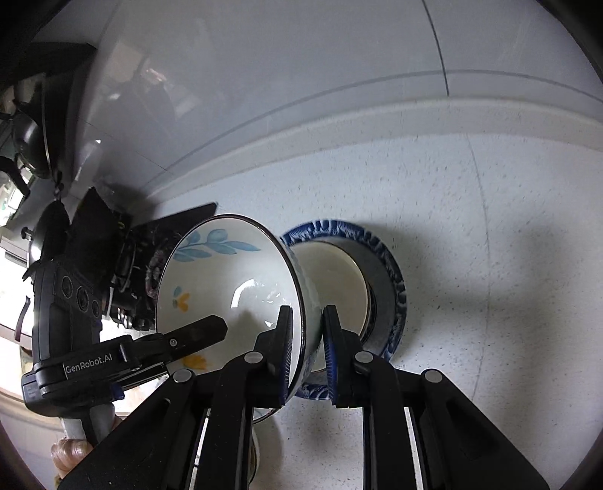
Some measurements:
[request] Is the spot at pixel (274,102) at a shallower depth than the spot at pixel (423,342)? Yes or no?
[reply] No.
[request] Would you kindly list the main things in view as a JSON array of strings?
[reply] ["black gripper", "white bowl with leaf and flower decoration", "blue-rimmed dish", "cream-coloured vessel", "speckled countertop", "tiled wall", "stove", "part of a hand"]
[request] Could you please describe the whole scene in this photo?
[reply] A black gripper is at a white bowl decorated with blue leaves and orange flowers, above a pale speckled countertop. Behind the bowl is a blue-rimmed dish with a cream-coloured vessel in it. Grey wall tiles run along the back, and a dark stove area is on the left.
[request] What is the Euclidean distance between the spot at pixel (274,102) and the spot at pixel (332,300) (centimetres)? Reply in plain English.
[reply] Just about 23.8 centimetres.
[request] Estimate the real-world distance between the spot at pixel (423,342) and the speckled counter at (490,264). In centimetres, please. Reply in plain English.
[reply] My estimate is 9.7 centimetres.
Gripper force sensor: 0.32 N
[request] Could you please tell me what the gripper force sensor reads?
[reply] 0.32 N
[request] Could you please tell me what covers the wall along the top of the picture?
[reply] The wall there is covered with glossy grey tiles.
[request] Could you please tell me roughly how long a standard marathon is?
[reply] About 42.2 kilometres
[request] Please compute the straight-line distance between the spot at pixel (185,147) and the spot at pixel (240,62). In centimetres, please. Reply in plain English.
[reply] I'd say 21.0 centimetres.
